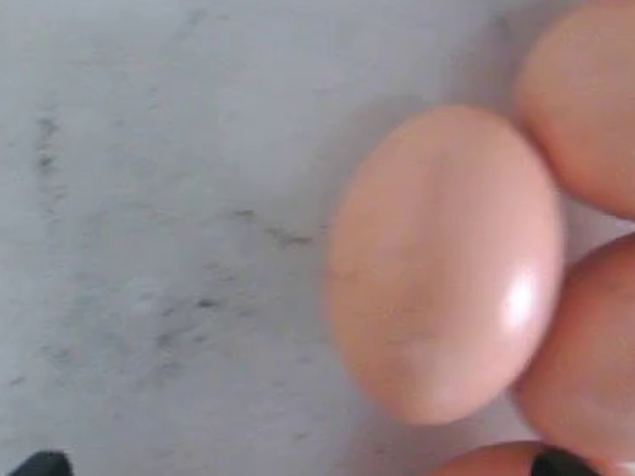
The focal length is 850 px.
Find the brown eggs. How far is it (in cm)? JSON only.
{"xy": [446, 263], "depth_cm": 13.5}
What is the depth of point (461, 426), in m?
0.189
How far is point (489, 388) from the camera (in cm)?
14.2
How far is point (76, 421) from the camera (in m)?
0.179
